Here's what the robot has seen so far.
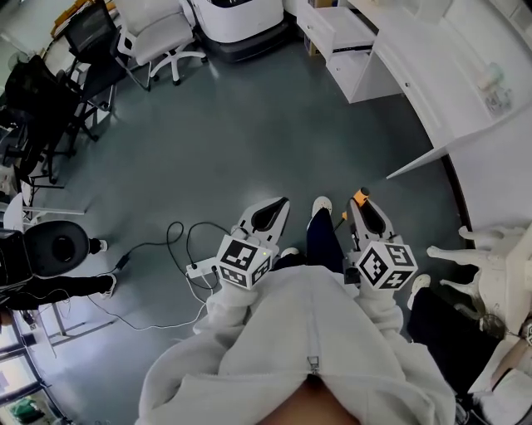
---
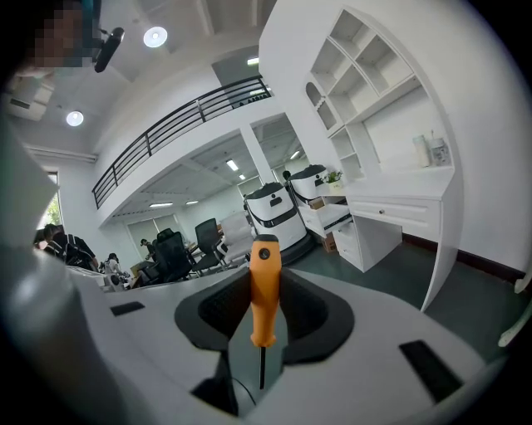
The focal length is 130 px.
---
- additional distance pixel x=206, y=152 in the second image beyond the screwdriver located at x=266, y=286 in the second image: 2.80 m
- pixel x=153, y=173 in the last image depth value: 2.08 m
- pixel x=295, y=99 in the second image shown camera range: 1.59 m
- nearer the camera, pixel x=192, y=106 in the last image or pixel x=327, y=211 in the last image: pixel x=327, y=211 in the last image
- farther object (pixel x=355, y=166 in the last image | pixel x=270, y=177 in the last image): pixel x=270, y=177 in the last image
